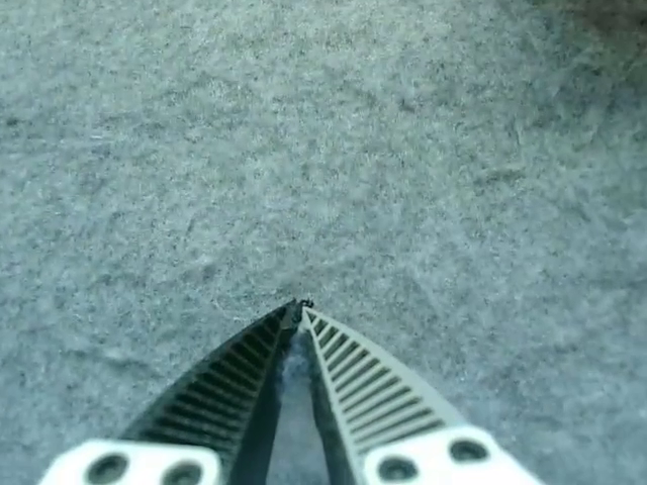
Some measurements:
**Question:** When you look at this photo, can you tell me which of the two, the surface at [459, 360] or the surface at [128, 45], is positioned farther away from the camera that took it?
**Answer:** The surface at [128, 45].

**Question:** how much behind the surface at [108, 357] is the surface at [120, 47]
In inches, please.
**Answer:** About 1.6 in.

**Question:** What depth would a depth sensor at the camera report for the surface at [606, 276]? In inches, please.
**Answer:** About 5.9 in.

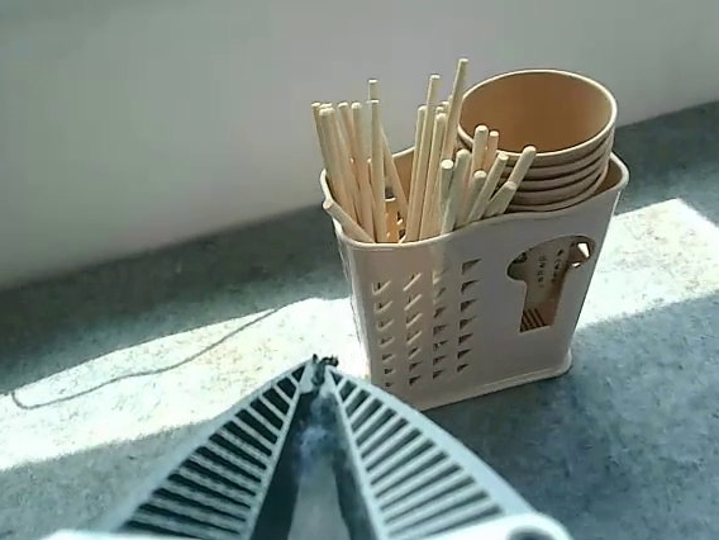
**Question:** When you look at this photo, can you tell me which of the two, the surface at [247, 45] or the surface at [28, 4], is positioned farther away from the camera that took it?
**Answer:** The surface at [247, 45].

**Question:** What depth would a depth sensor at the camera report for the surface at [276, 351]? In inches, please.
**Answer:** About 16.9 in.

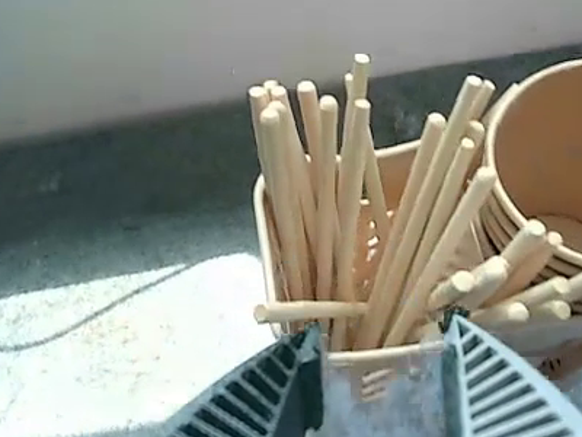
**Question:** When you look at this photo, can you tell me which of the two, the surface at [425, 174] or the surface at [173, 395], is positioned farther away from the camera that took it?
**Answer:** The surface at [173, 395].

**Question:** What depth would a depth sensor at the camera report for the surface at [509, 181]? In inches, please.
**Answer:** About 8.8 in.

